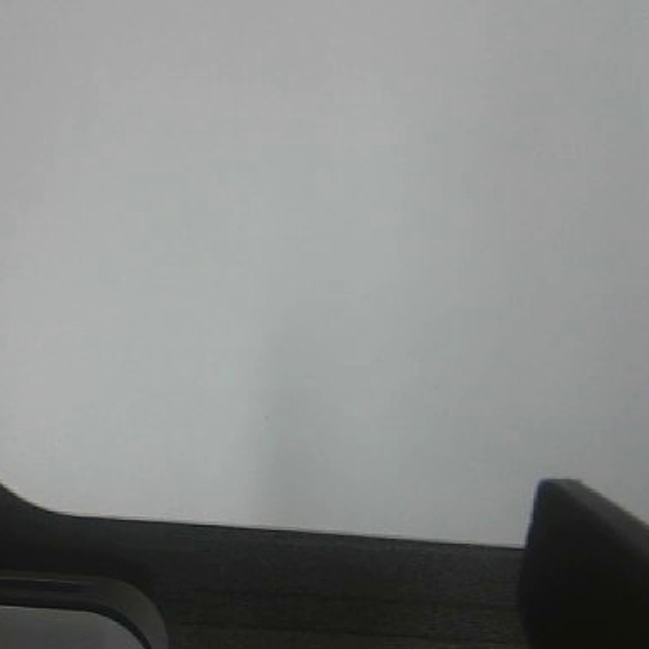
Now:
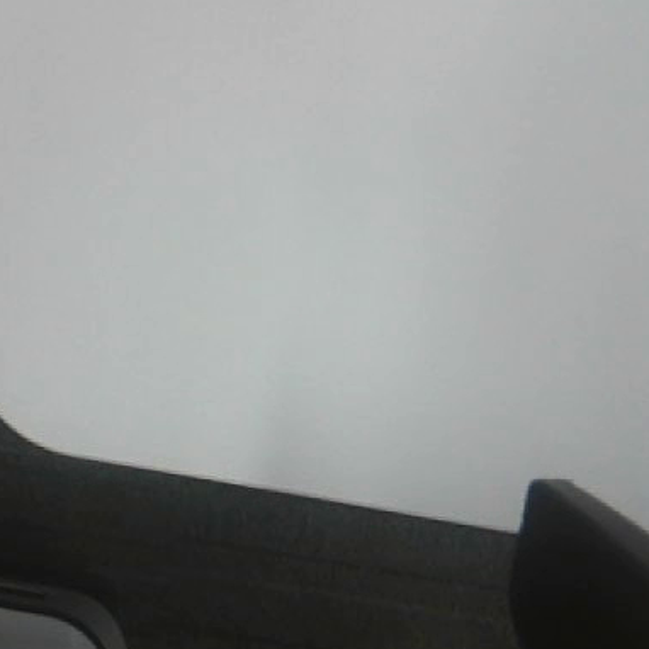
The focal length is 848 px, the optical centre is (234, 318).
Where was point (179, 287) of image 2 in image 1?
[164, 335]
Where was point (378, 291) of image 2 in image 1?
[365, 318]
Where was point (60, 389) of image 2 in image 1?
[57, 451]
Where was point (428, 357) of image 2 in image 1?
[423, 381]
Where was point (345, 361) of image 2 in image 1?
[339, 393]
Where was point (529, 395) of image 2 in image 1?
[527, 408]
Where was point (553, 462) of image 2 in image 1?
[556, 474]
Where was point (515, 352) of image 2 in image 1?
[510, 366]
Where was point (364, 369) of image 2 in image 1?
[358, 399]
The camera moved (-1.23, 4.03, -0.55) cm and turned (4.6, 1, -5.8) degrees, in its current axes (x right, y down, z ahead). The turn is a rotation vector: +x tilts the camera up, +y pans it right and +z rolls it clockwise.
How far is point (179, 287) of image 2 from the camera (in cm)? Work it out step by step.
Match in image 1: (164, 335)
Lens distortion: small
Corrected for the turn = (164, 335) rotated by (-4.6, -1, 5.8) degrees = (144, 395)
Parallax in y = 395 − 287 = 108 px
Pixels from centre = 395 − 318 = 77 px
Depth = (focal length × move down − pixels from centre × move ahead) ÷ parallax = (848 × 4.03 − 77 × (-0.55)) ÷ 108 = (3417.44 − (-42.35)) ÷ 108 = 3459.79 ÷ 108 = 32.0 cm
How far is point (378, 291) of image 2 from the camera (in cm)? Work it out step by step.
Match in image 1: (365, 318)
Lens distortion: small
Corrected for the turn = (365, 318) rotated by (-4.6, -1, 5.8) degrees = (346, 399)
Parallax in y = 399 − 291 = 108 px
Pixels from centre = 399 − 318 = 81 px
Depth = (focal length × move down − pixels from centre × move ahead) ÷ parallax = (848 × 4.03 − 81 × (-0.55)) ÷ 108 = (3417.44 − (-44.55)) ÷ 108 = 3461.99 ÷ 108 = 32.1 cm
